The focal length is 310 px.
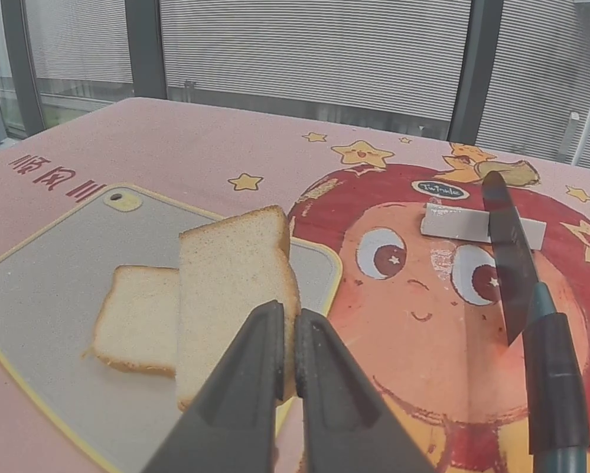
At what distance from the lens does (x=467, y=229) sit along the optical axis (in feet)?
0.848

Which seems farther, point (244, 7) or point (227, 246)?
point (244, 7)

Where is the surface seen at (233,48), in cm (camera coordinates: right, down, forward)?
(-28.2, -83.2, 119.1)

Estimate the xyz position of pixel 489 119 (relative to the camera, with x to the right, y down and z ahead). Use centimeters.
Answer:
(74.2, -40.1, 98.6)

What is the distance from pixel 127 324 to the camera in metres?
0.175

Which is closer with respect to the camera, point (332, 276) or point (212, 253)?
point (212, 253)

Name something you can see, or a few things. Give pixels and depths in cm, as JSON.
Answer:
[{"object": "bread slice", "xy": [232, 278], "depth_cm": 11.5}, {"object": "black-handled knife", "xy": [541, 344], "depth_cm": 12.2}]

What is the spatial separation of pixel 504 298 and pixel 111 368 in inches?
10.20

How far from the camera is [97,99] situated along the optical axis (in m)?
1.612

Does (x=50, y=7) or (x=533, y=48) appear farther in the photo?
(x=50, y=7)

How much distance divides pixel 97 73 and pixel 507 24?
212.9 cm

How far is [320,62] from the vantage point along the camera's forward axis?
1.122 m

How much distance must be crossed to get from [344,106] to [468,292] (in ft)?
3.786

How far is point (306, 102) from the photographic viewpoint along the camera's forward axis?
4.119ft

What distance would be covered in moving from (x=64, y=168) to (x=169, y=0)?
1325 millimetres

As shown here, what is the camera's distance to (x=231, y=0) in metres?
1.052

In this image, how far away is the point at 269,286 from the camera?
0.112 m

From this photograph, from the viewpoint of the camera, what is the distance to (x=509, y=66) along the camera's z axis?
0.845 m
